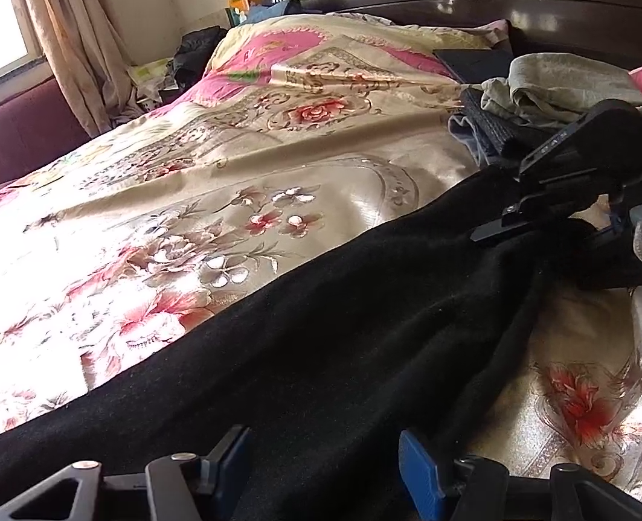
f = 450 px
**In this image, which is closer: the surface at x=194, y=28 or the surface at x=278, y=20?**
surface at x=278, y=20

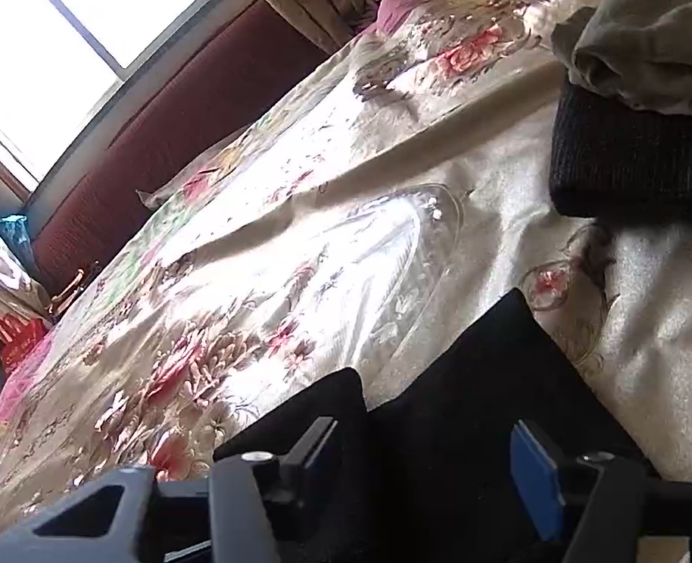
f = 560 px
**In this image, which is closer: the surface at x=664, y=349 or the surface at x=209, y=11?**
surface at x=664, y=349

